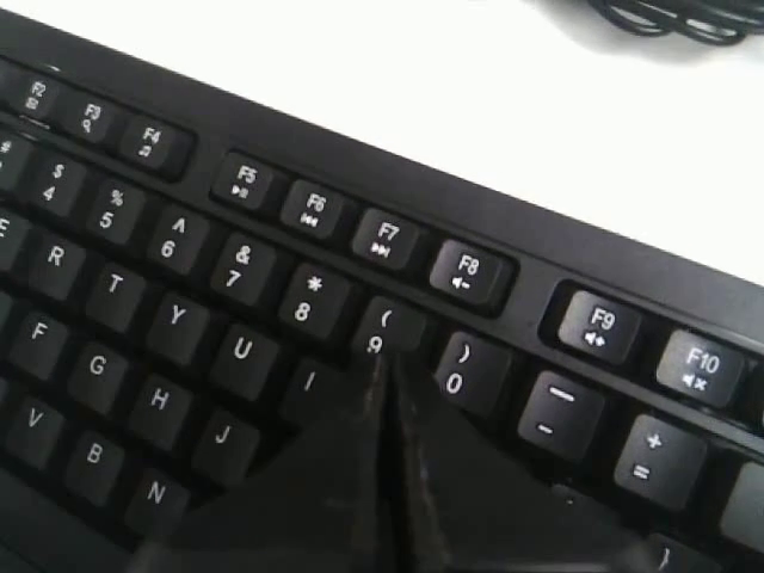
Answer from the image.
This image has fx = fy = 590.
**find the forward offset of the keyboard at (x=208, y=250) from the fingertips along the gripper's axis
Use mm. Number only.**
34

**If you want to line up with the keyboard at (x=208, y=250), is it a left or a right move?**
left

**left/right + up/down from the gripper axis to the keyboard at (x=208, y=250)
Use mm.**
left by 43, then up by 27

